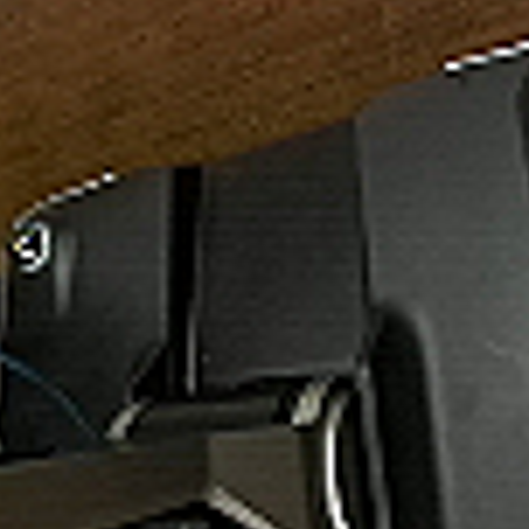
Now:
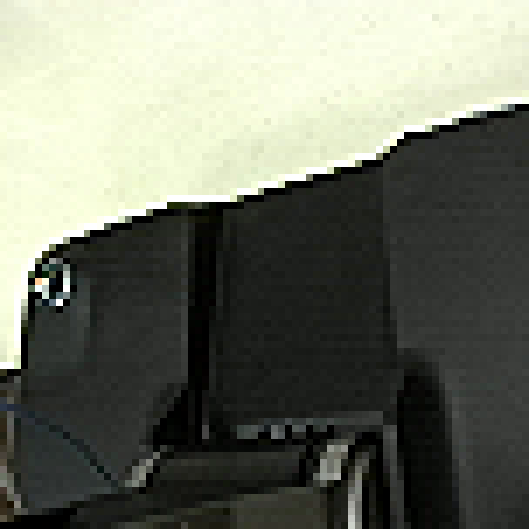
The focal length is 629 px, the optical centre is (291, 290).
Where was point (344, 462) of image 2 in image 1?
[320, 406]
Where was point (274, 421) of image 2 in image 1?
[255, 375]
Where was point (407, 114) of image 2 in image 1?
hidden
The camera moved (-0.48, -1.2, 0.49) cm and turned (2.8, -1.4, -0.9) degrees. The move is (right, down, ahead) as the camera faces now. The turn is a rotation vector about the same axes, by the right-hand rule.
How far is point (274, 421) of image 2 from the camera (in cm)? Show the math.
Match in image 1: (255, 375)
Lens distortion: small
With the camera's turn undone = (255, 375) rotated by (-2.8, 1.4, 0.9) degrees = (269, 406)
Parallax in y = 406 - 421 = -15 px
Pixels from centre = 406 - 290 = 116 px
Depth = (focal length * move down - pixels from centre * move ahead) / parallax = (629 * (-1.2) - 116 * 0.49) / (-15) = (-754.8 - 56.84) / (-15) = -811.64 / (-15) = 54.1 cm
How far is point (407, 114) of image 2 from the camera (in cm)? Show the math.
Match in image 1: hidden, so can't triangulate
Depth by eye ~ 82.9 cm
